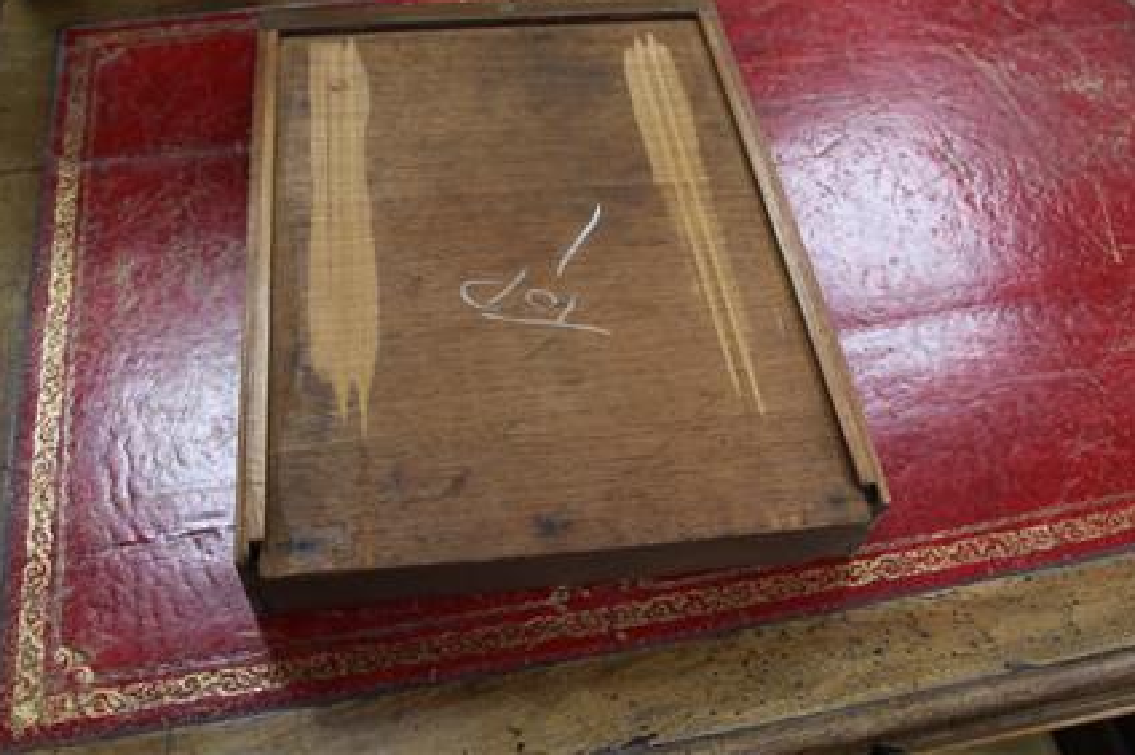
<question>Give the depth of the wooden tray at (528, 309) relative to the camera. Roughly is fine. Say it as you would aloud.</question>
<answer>Thirty-nine inches.</answer>
